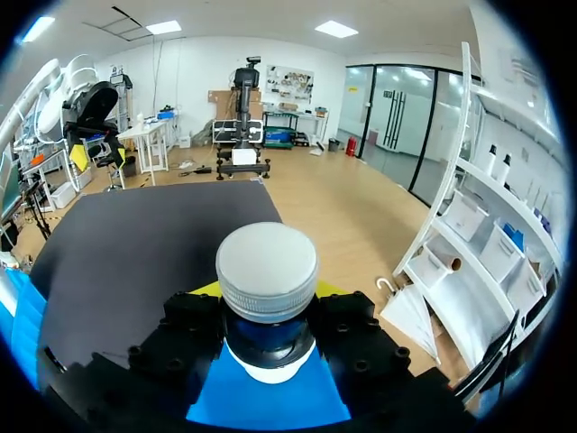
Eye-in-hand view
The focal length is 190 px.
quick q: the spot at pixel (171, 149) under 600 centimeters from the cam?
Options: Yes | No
Yes

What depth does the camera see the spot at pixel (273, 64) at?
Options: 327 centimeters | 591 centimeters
327 centimeters

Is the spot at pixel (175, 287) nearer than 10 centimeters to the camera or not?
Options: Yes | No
No

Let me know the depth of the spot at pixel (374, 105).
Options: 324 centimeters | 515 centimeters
324 centimeters

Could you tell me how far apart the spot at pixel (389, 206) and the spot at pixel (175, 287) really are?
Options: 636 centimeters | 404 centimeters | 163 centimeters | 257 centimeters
257 centimeters

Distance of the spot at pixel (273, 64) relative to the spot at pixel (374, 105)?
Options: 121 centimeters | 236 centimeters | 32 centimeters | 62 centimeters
236 centimeters

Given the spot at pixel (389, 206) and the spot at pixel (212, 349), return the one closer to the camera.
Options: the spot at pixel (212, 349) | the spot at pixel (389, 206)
the spot at pixel (212, 349)

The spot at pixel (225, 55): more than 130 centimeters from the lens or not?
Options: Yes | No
Yes

